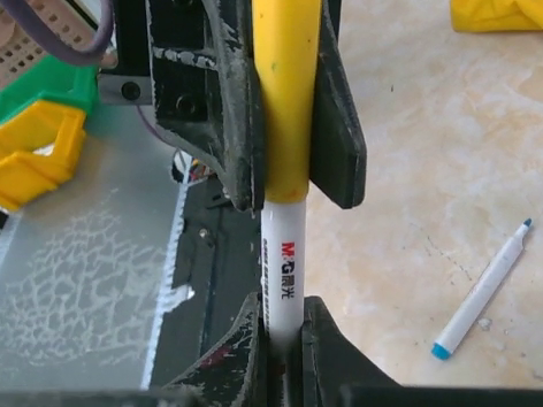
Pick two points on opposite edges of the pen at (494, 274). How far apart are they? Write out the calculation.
Real span: about 11.1 cm
Opposite edges: (436, 357), (531, 222)
Apparent span = sqrt((531 - 436)^2 + (357 - 222)^2) = 165 px
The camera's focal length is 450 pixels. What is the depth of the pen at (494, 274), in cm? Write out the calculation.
Distance = focal length * real span / apparent span = 450 * 11.1 / 165 = 30.3 cm
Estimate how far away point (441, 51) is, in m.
0.429
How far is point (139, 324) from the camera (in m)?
0.442
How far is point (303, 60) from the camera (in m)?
0.083
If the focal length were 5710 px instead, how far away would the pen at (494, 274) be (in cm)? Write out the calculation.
Distance = focal length * real span / apparent span = 5710 * 11.1 / 165 = 384.1 cm
